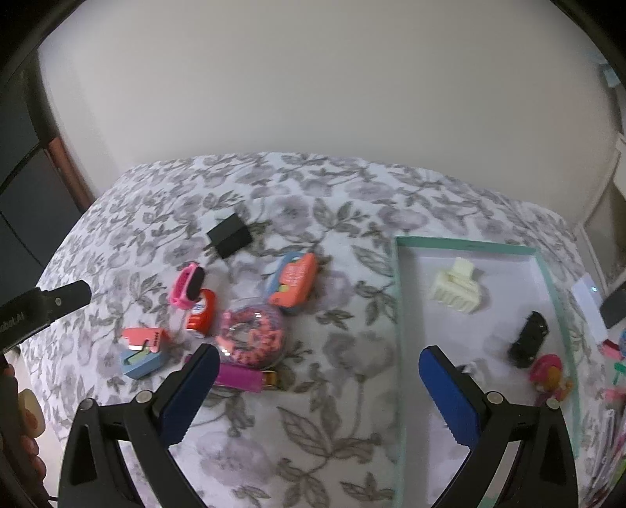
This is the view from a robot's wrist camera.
**Question:** Determine whether the purple bar located at (239, 378) is positioned farther from the camera than the black plug adapter located at (230, 235). Write 1 for yes and 0 for no.
**Answer:** 0

**Question:** Is the orange-and-blue case located at (294, 288) further back in the scene than the flowered cloth located at (337, 395)? Write 1 for yes and 0 for no.
**Answer:** 1

**Question:** What's the z-distance of pixel (477, 308) from the camera (cm)?
**Answer:** 23 centimetres

**Question:** please estimate depth for the pink doughnut located at (252, 336)
I need it in cm.
**Answer:** 22 centimetres

**Question:** Compared with pixel (294, 244), is the orange-and-blue block located at (143, 352) farther from the camera? Write 1 for yes and 0 for no.
**Answer:** 0

**Question:** is pixel (442, 460) further away than 30 centimetres from cam
Write 1 for yes and 0 for no.
**Answer:** 0

**Question:** Checking: how far is the small red can located at (202, 313) from my camera right now (cm)?
**Answer:** 24 centimetres

**Question:** What is the depth value of pixel (206, 430) (cm)?
**Answer:** 18 centimetres

